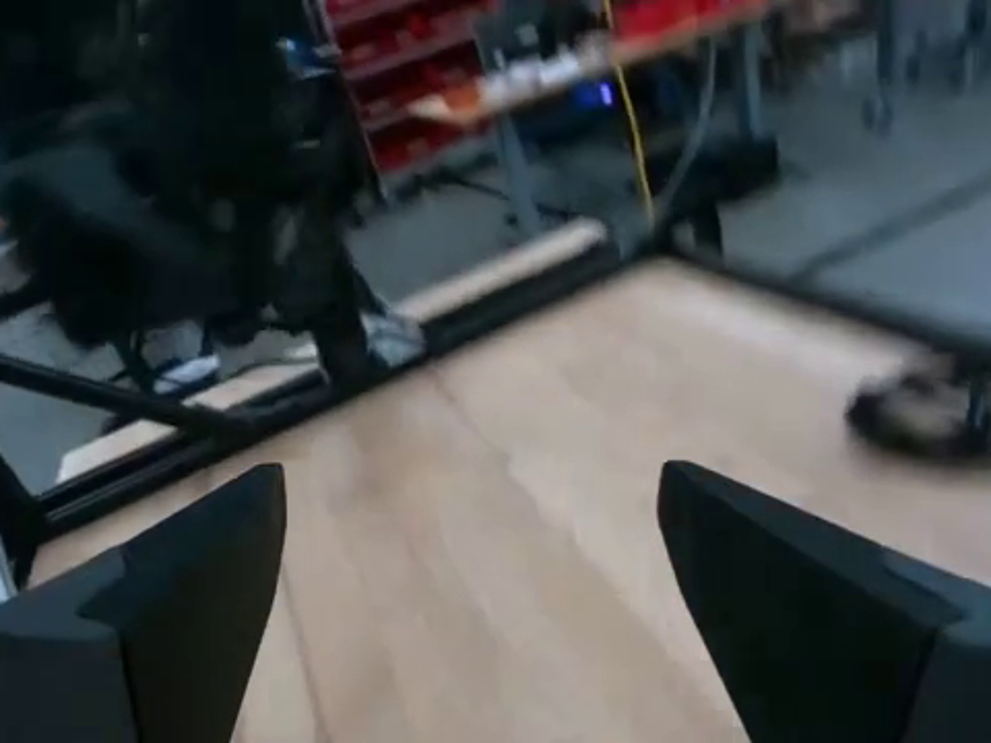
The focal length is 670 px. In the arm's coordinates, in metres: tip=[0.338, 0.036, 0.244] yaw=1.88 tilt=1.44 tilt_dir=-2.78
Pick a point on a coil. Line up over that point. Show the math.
Coil: at (930, 409)
Spot straight below the gripper: below the picture
Offset right in the picture ≈ 0.238 m
Offset up in the picture ≈ 0.261 m
Picture right, in the arm's axes = (cos(yaw), sin(yaw)) = (cos(1.88), sin(1.88)) = (-0.304, 0.953)
Picture up, in the arm's axes = (-sin(yaw), cos(yaw)) = (-0.953, -0.304)
Move = offset right * picture right + offset up * picture up = 0.238 * (-0.304, 0.953) + 0.261 * (-0.953, -0.304) = (-0.321, 0.147) m
New position = tip + move = (0.338, 0.036) + (-0.321, 0.147) = (0.017, 0.183) m
Length of the move = sqrt((-0.321)^2 + 0.147^2) = 0.353 m
Lined up to begin with (within 0.02 m)? 0.353 >= 0.02, so no
